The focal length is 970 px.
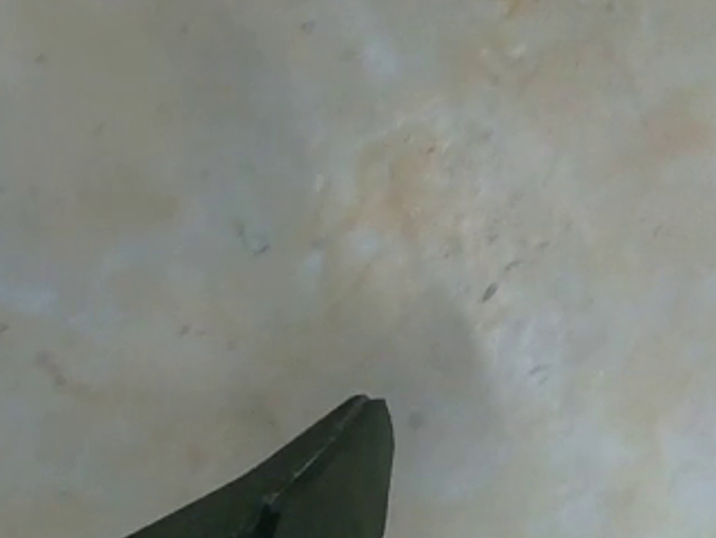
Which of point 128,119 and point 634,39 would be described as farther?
point 634,39

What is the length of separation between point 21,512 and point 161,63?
8.0cm

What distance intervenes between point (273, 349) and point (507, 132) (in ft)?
0.204

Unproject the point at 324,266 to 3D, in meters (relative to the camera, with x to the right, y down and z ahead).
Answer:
(-0.005, 0.000, 0.186)

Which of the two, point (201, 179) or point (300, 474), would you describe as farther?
point (201, 179)

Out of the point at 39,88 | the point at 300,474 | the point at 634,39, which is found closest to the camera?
the point at 300,474

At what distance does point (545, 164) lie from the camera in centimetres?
19.5

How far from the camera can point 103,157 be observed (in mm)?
176

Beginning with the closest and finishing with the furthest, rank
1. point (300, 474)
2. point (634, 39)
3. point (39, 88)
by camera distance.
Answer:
point (300, 474), point (39, 88), point (634, 39)

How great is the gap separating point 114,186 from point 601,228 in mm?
94

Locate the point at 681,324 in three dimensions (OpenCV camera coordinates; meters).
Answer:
(0.072, 0.012, 0.206)

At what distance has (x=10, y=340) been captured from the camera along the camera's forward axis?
17.5 centimetres

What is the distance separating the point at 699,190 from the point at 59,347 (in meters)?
0.131

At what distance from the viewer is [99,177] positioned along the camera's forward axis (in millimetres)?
176

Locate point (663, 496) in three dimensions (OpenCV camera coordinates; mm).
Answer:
(68, 51, 206)

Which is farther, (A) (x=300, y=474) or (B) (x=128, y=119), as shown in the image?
(B) (x=128, y=119)

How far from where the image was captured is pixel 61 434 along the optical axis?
0.581 feet

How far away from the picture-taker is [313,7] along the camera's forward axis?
0.600ft

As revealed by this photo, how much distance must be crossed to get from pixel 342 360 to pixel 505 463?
0.134 ft

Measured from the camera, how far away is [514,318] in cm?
19.6

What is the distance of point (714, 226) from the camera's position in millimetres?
206

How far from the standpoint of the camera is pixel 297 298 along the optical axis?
0.608 ft

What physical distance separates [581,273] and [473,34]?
53mm
